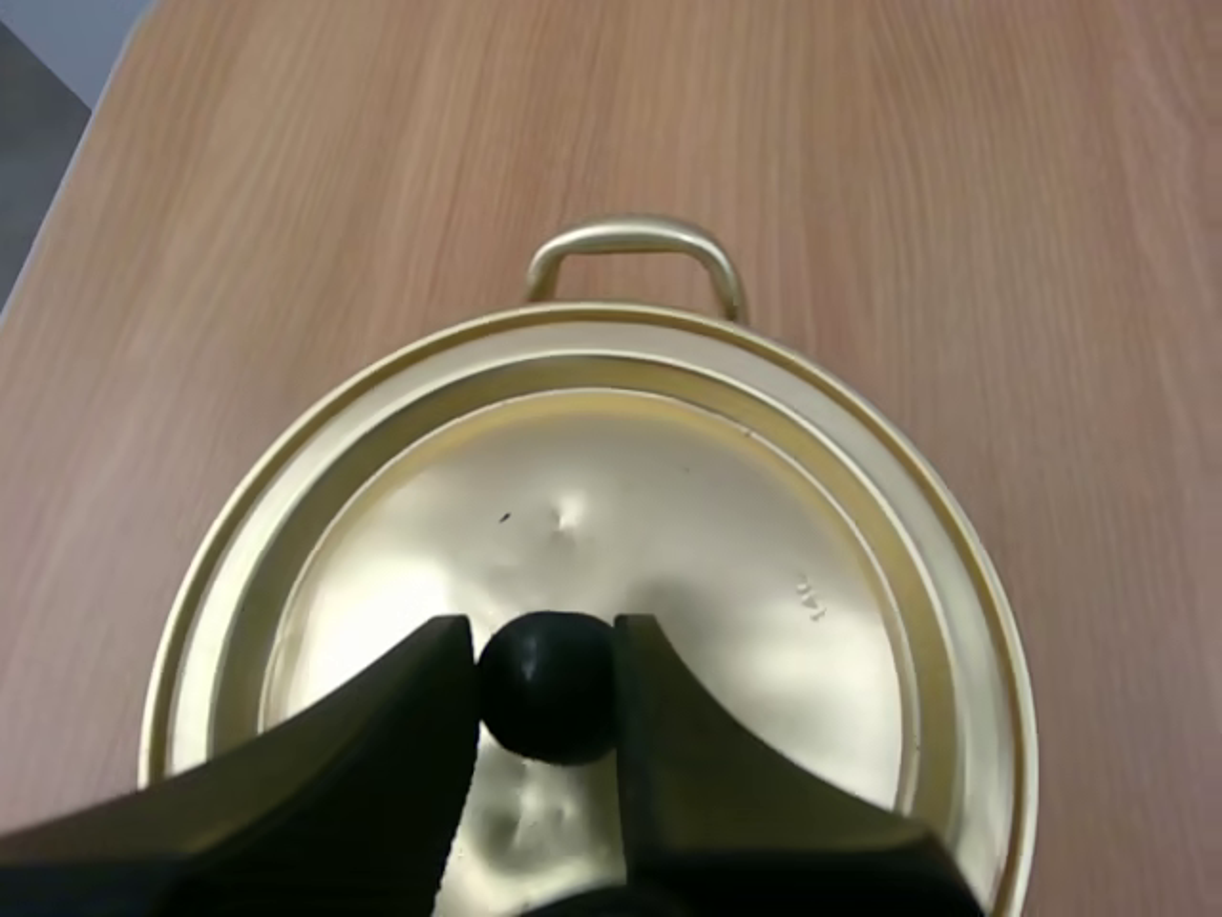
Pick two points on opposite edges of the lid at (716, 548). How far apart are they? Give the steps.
True size ~ 15.2 cm
Edges: (249, 477), (1002, 592)
Apparent size = sqrt((1002 - 249)**2 + (592 - 477)**2) = 762 px
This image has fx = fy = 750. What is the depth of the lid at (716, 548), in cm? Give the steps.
Distance from the camera = focal length * true size / apparent size = 750 * 15.2 / 762 = 15.0 cm
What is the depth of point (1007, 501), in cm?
23.0
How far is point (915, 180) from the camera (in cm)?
27.6
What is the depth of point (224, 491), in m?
0.253
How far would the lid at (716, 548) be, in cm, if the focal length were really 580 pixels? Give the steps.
Distance from the camera = focal length * true size / apparent size = 580 * 15.2 / 762 = 11.6 cm
